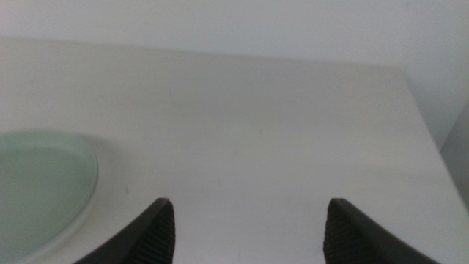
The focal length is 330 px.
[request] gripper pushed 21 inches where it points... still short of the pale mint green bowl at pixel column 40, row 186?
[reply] no
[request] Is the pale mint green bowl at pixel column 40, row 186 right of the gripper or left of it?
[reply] left
